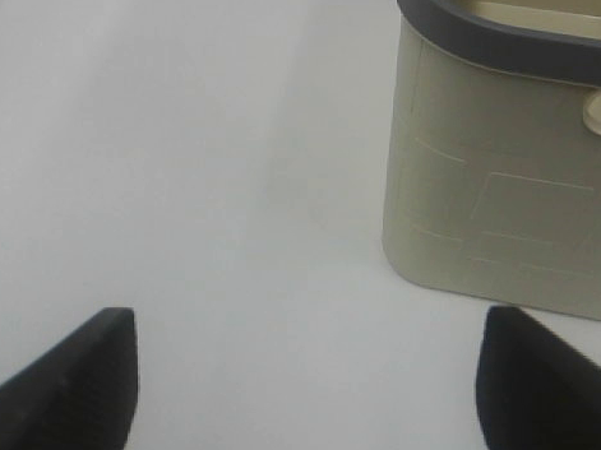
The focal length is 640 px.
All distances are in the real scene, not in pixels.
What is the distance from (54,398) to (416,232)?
28.5cm

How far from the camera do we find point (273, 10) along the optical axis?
22.21 inches

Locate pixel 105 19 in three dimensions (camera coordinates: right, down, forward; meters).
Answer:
(-0.169, -0.178, 0.549)

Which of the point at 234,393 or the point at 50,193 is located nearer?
the point at 234,393

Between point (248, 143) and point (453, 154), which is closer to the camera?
point (453, 154)

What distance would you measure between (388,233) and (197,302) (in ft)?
0.409

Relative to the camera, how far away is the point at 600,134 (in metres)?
0.255

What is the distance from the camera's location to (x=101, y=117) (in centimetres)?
48.2

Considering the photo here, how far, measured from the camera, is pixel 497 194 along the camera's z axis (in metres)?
0.304

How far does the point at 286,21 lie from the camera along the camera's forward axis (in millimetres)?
556

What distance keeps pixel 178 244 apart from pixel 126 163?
0.081m

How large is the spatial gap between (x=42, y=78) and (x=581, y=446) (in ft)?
1.658

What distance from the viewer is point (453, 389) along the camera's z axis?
370 millimetres

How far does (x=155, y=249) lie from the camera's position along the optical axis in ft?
1.367

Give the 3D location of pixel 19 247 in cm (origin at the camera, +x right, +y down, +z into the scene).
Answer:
(-17.9, 1.4, 41.5)

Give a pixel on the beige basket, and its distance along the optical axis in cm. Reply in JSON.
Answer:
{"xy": [513, 209], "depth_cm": 31.2}

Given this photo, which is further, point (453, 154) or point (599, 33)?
point (599, 33)

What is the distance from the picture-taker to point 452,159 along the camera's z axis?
0.962 feet
